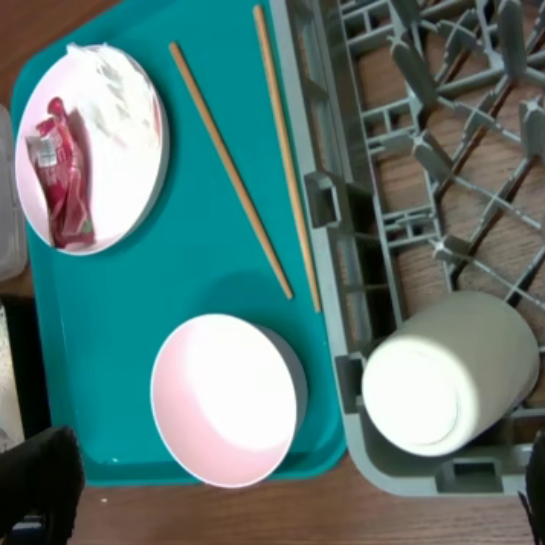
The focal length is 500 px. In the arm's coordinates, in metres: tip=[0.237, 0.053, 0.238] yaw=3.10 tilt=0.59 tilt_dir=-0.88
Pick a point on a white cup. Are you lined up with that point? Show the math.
White cup: pixel (451, 371)
Spot straight below the gripper: (428, 354)
Gap right in the picture ~ 0.010 m
Gap up in the picture ~ -0.007 m
Picture right, in the arm's axes = (cos(yaw), sin(yaw)) = (cos(3.10), sin(3.10)) = (-0.999, 0.042)
Picture up, in the arm's axes = (-sin(yaw), cos(yaw)) = (-0.042, -0.999)
Move = gap right * picture right + gap up * picture up = 0.010 * (-0.999, 0.042) + (-0.007) * (-0.042, -0.999) = (-0.010, 0.007) m
Goal = tip + move = (0.237, 0.053) + (-0.010, 0.007) = (0.227, 0.060) m
Distance to move = sqrt((-0.010)**2 + 0.007**2) = 0.012 m
Lined up (within 0.02 m)? 0.012 < 0.02, so yes
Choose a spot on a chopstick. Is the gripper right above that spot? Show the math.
Chopstick: pixel (173, 46)
Spot straight below the gripper: (428, 354)
Gap right in the picture ~ -0.236 m
Gap up in the picture ~ 0.227 m
Picture right, in the arm's axes = (cos(yaw), sin(yaw)) = (cos(3.10), sin(3.10)) = (-0.999, 0.042)
Picture up, in the arm's axes = (-sin(yaw), cos(yaw)) = (-0.042, -0.999)
Move = gap right * picture right + gap up * picture up = -0.236 * (-0.999, 0.042) + 0.227 * (-0.042, -0.999) = (0.226, -0.237) m
Goal = tip + move = (0.237, 0.053) + (0.226, -0.237) = (0.463, -0.184) m
Distance to move = sqrt(0.226**2 + (-0.237)**2) = 0.327 m
Lined up (within 0.02 m)? 0.327 >= 0.02, so no
